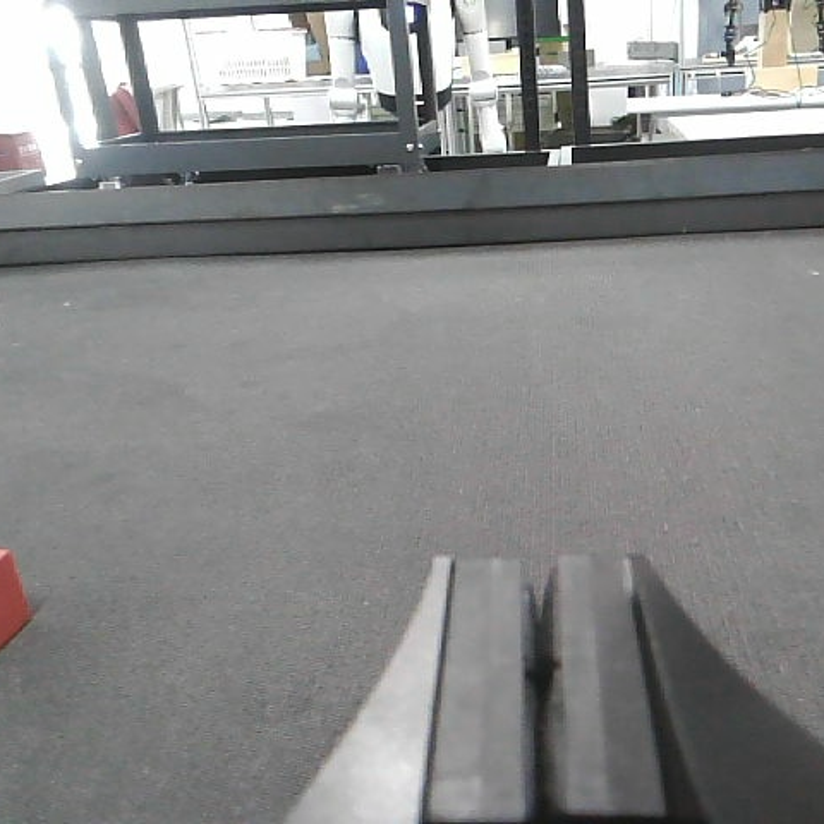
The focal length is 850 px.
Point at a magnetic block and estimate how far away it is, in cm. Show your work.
Location: (0, 601)
Edge pixels: (6, 550), (6, 644)
Apparent size = 644 - 550 = 94 px
Physical size ≈ 3.8 cm
Distance = focal length × physical size / apparent size = 850 × 3.8 / 94 = 34.4 cm
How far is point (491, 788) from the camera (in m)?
0.074
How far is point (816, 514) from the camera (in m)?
0.398
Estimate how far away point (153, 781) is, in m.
0.276
